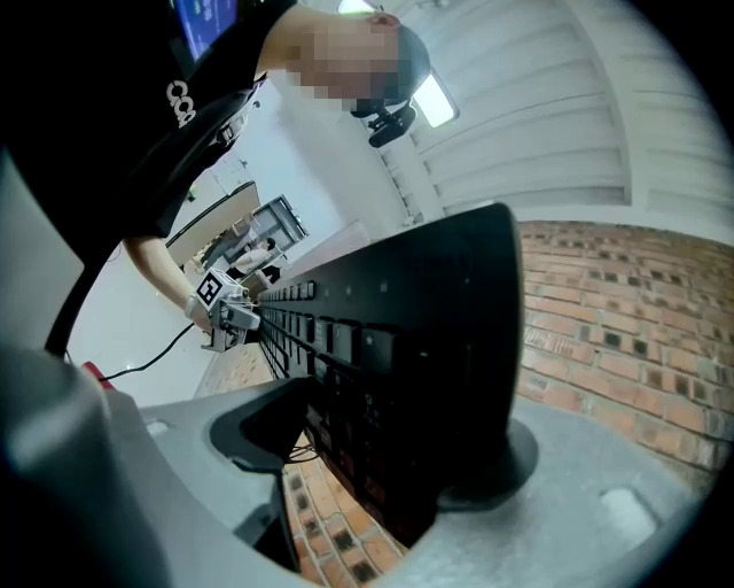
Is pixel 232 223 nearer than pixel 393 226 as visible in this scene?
No

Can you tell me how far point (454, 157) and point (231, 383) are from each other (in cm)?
243.0

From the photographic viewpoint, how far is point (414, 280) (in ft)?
0.23

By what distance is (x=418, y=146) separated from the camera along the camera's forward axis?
1.29 metres

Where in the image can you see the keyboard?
(436, 343)

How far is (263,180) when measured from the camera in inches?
146.36

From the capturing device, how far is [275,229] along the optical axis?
5206mm

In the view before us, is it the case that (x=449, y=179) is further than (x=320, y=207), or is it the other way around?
(x=320, y=207)

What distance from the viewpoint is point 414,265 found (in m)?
0.07

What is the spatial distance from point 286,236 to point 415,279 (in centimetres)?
638.6

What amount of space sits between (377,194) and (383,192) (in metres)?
0.08

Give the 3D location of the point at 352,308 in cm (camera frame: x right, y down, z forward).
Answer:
(-0.9, 0.7, 9.4)

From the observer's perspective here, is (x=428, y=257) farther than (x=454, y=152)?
No

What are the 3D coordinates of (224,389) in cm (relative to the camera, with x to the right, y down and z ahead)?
(-100.1, 65.1, 89.8)

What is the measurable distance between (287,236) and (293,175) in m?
2.01

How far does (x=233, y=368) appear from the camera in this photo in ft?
3.63

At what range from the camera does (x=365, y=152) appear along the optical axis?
158.2cm

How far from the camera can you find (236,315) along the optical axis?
26.8 cm
